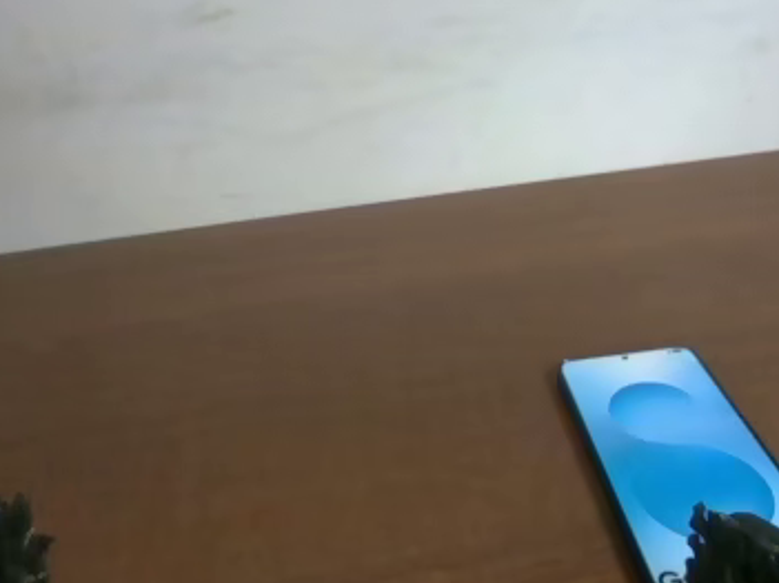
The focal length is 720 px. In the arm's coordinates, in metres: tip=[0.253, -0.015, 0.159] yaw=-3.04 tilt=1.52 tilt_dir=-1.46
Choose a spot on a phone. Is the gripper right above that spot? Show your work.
Phone: pixel (678, 446)
Spot straight below the gripper: below the picture
Error right in the picture: about 0.121 m
Error up in the picture: about 0.190 m
Picture right, in the arm's axes = (cos(yaw), sin(yaw)) = (cos(-3.04), sin(-3.04)) = (-0.995, -0.101)
Picture up, in the arm's axes = (-sin(yaw), cos(yaw)) = (0.101, -0.995)
Move = error right * picture right + error up * picture up = 0.121 * (-0.995, -0.101) + 0.190 * (0.101, -0.995) = (-0.101, -0.201) m
Target = tip + move = (0.253, -0.015) + (-0.101, -0.201) = (0.152, -0.216) m
Distance to move = sqrt((-0.101)^2 + (-0.201)^2) = 0.225 m
Lined up (within 0.02 m)? 0.225 >= 0.02, so no
